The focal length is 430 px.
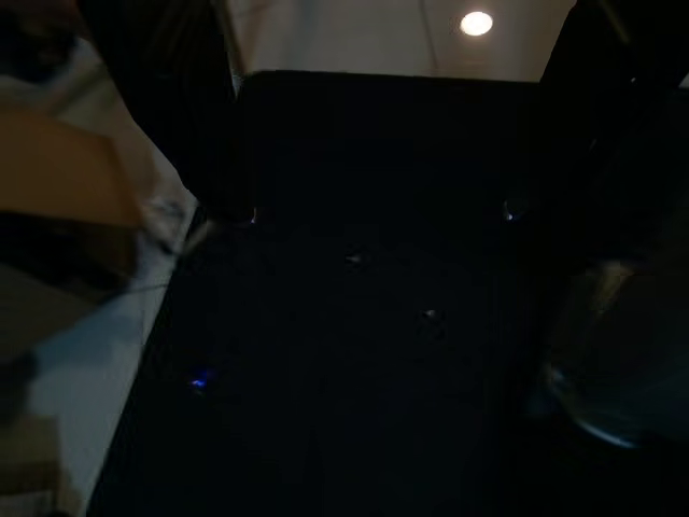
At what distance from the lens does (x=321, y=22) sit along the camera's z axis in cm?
89.0
